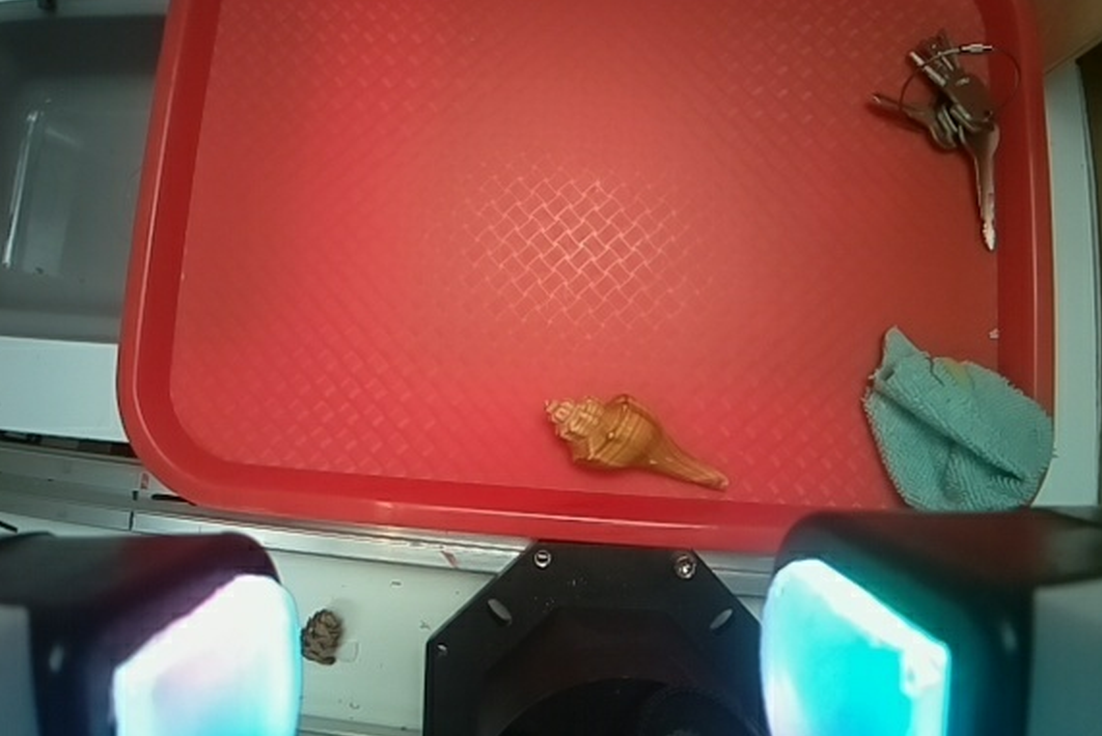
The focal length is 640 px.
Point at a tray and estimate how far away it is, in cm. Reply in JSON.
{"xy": [149, 255], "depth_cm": 29.4}
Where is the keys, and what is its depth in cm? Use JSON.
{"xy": [952, 113], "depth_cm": 27.9}
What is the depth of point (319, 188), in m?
0.30
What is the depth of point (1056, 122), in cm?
28.9
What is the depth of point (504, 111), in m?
0.30
